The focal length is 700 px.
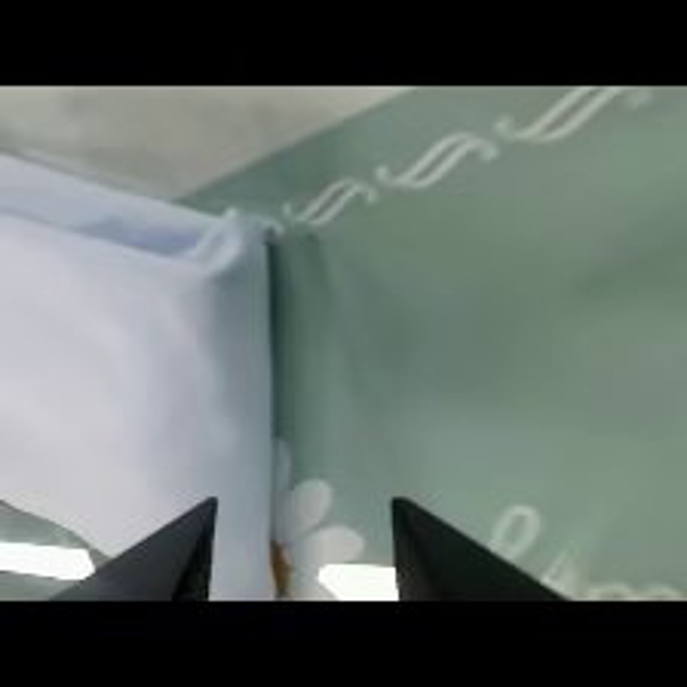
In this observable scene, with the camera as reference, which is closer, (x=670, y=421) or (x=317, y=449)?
(x=670, y=421)

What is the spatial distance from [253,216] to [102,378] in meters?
0.10

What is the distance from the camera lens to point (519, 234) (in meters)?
0.18

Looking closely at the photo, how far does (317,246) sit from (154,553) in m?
0.11

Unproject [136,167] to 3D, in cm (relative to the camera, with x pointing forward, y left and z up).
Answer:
(25.7, 5.9, 7.9)

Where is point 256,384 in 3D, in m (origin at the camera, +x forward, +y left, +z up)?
(0.254, 0.015, -0.001)

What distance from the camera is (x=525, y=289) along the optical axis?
0.18 meters

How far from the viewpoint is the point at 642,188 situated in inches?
6.25

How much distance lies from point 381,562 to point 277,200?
12.9cm

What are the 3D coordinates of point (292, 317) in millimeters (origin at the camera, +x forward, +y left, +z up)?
(235, 2, 22)

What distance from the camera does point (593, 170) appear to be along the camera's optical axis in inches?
6.44

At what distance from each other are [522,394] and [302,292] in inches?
3.06

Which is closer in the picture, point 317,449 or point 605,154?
point 605,154

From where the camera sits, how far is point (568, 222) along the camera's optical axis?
0.17 m

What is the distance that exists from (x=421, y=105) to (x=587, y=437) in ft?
0.32

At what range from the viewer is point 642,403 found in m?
0.17

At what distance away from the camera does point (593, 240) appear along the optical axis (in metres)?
0.17

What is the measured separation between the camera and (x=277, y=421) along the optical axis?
0.26 meters

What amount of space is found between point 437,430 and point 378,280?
0.05 m

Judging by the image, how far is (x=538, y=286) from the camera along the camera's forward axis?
18.1cm
